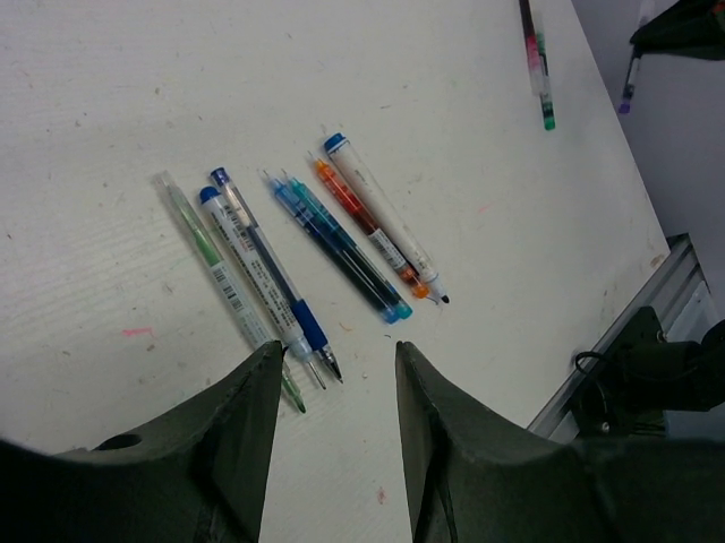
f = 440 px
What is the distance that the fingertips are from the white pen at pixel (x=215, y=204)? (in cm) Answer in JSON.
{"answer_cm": 12.1}
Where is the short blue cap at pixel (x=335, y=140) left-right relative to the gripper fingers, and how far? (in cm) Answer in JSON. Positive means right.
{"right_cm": -1.2}
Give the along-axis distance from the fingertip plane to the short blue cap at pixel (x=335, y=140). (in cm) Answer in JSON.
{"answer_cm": 16.8}
